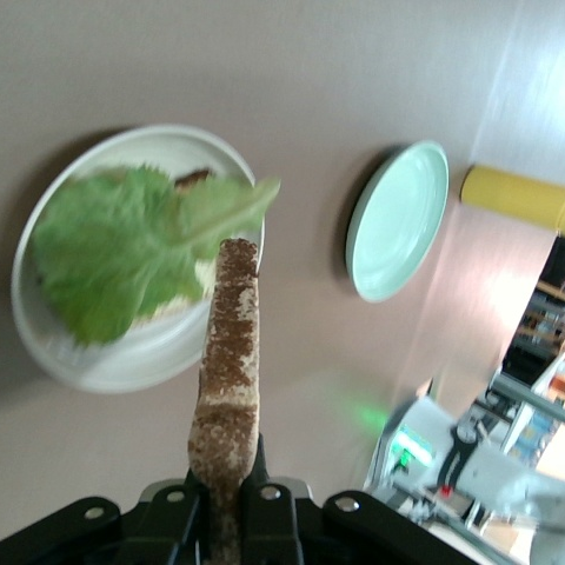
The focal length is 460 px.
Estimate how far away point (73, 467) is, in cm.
38.2
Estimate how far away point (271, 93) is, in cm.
37.0
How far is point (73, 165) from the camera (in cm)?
25.8
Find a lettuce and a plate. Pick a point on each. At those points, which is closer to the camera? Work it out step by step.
Lettuce: pixel (118, 238), depth ≈ 28.6 cm
Plate: pixel (397, 214), depth ≈ 58.5 cm
Comparison: 28.6 < 58.5
Closer: lettuce
